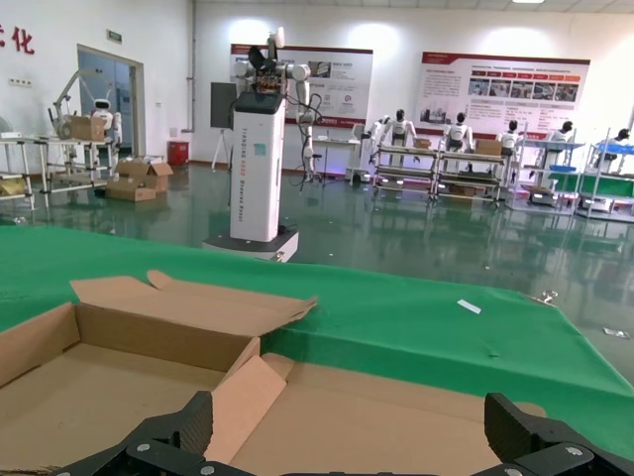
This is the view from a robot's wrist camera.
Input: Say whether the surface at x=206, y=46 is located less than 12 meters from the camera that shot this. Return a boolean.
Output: True
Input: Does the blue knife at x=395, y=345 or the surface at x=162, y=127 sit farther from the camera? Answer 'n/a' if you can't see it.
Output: n/a
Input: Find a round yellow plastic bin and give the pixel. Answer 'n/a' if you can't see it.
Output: n/a
